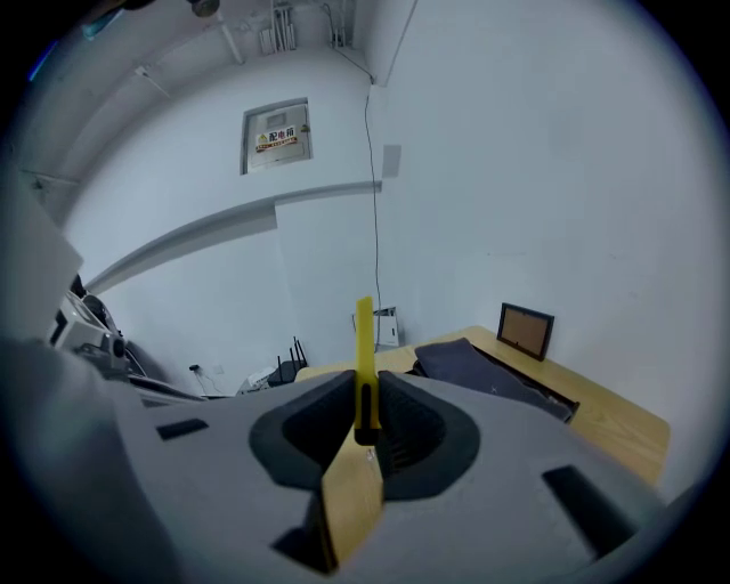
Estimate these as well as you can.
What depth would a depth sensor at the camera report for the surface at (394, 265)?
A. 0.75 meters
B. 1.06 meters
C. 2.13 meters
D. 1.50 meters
B.
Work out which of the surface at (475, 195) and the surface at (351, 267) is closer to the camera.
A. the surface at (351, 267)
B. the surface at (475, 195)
B.
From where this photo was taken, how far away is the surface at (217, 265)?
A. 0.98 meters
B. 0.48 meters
A.
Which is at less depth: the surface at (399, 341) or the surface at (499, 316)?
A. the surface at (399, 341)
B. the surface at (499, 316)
B.
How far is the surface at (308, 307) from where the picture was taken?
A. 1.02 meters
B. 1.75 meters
A.
